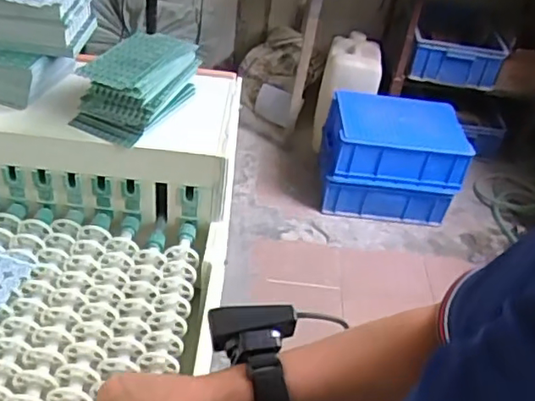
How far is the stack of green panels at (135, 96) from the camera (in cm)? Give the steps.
Endpoints: (78, 128), (186, 40)
Actual span ≈ 16.9 cm
Span in pixels = sqrt((186 - 78)^2 + (128 - 40)^2) = 139 px
Focal length ≈ 580 px
Depth = focal length * actual span / span in pixels = 580 * 16.9 / 139 = 70.5 cm
